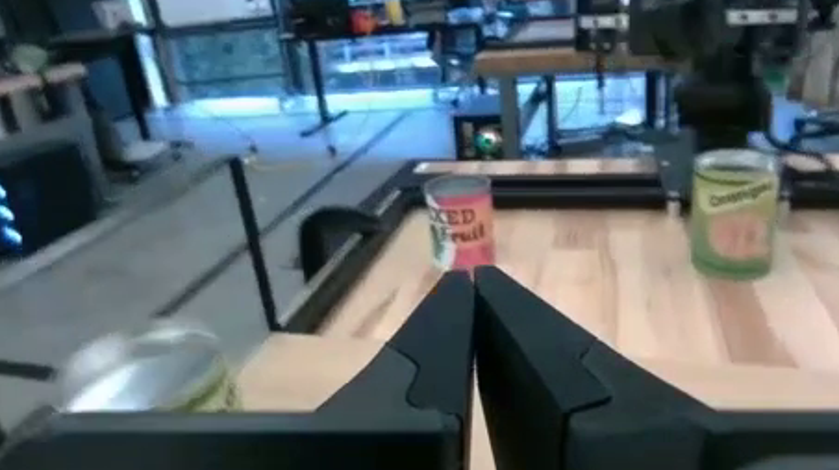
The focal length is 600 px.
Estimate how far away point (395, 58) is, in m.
4.691
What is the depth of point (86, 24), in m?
4.013
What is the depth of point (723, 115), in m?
0.619
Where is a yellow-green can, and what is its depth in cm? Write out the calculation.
Position in the image: (734, 182)
Opposite edges: (729, 278), (738, 151)
Apparent size = sqrt((738 - 729)^2 + (278 - 151)^2) = 127 px
Actual size: about 11.2 cm
Distance = focal length * actual size / apparent size = 600 * 11.2 / 127 = 52.9 cm
